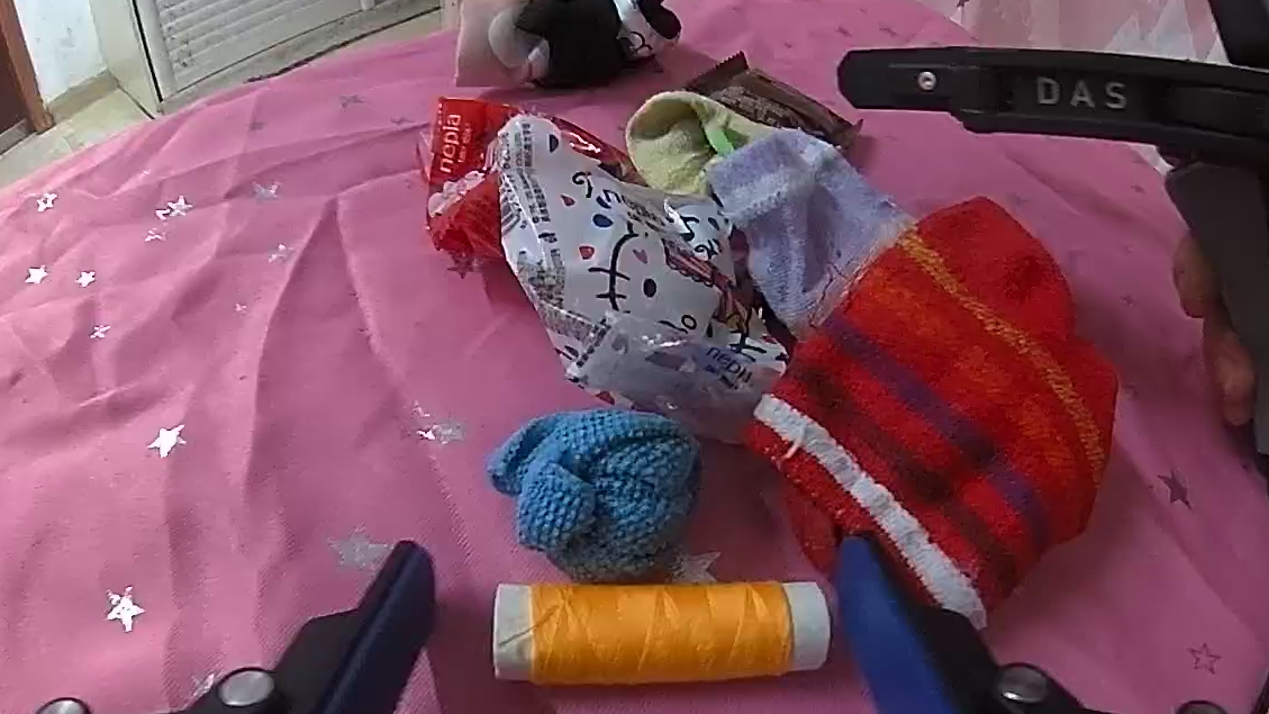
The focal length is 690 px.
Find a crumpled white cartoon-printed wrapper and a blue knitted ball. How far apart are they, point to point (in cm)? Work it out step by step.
Crumpled white cartoon-printed wrapper: pixel (640, 296), depth ≈ 13.4 cm
Blue knitted ball: pixel (600, 493), depth ≈ 11.6 cm
Gap in the image plane ≈ 3.6 cm
Depth gap = 13.4 - 11.6 = 1.8 cm
Total distance = √(gap in the image plane² + depth gap²) = √(3.6² + 1.8²) = 4.0 cm
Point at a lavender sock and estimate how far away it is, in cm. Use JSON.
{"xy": [803, 223], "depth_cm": 14.7}
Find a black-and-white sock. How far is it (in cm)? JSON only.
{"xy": [589, 32], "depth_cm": 23.7}
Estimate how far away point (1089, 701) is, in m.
0.112
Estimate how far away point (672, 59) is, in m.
0.283
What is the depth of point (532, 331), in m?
0.171
